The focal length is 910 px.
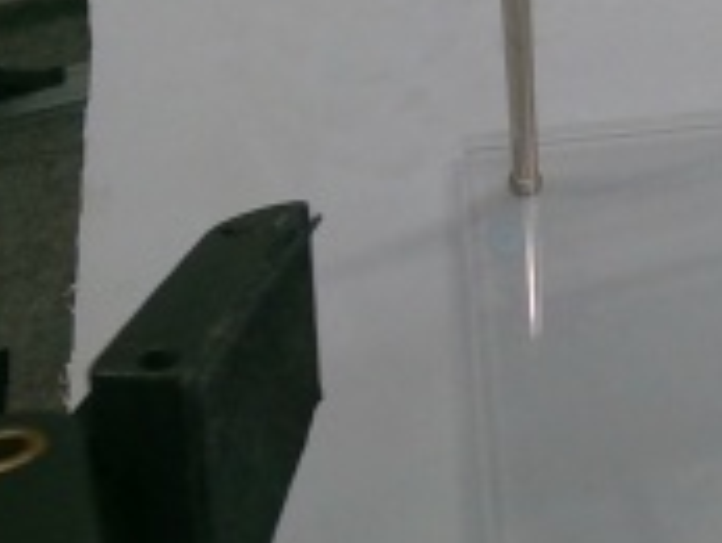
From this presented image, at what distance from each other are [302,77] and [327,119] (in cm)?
2.0

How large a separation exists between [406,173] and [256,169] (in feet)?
0.13

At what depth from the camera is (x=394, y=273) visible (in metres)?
0.21

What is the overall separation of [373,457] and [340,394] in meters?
0.02

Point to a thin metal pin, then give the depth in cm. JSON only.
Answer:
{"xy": [515, 56], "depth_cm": 18.6}

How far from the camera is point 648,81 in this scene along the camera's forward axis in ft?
0.77

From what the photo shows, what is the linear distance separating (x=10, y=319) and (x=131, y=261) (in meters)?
0.91

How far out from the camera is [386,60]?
25.7cm

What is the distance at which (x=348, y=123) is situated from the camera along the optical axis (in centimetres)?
24.3

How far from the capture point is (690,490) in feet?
0.54

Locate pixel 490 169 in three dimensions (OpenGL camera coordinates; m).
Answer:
(0.033, 0.026, -0.224)

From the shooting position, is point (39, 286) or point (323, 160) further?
point (39, 286)

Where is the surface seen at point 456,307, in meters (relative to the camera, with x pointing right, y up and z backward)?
(0.022, -0.008, -0.200)

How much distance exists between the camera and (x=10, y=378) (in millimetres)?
1022

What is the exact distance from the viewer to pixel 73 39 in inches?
53.07

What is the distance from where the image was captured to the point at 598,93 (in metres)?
0.23

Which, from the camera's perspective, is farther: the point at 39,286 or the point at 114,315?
the point at 39,286

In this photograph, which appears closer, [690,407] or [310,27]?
[690,407]
